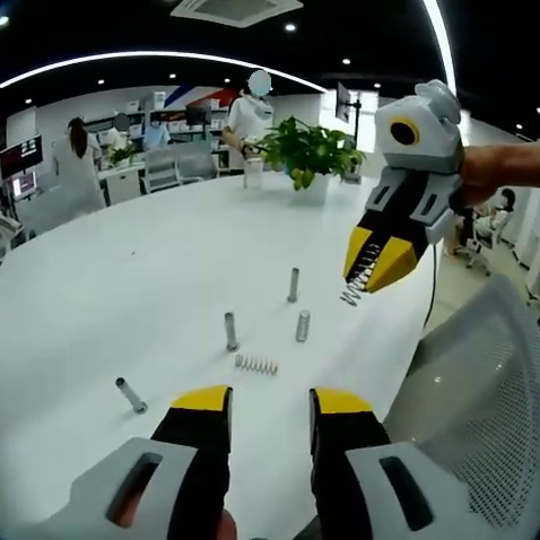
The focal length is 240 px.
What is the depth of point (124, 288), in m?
0.391
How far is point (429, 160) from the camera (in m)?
0.156
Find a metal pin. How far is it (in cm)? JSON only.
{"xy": [139, 407], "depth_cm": 20.3}
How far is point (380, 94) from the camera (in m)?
3.848
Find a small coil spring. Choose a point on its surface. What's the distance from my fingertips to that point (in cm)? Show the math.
Where the fingertips would meet: pixel (282, 391), depth ≈ 11.6 cm
Small coil spring: pixel (252, 364), depth ≈ 28.4 cm
Ahead = object depth - fingertip depth = 28.4 - 11.6 = 16.8 cm
Right of the fingertips ≈ -3.2 cm
Down from the fingertips ≈ 4.7 cm
Straight-line distance = √(ahead² + right² + down²) = √(16.8² + (-3.2)² + 4.7²) = 17.7 cm
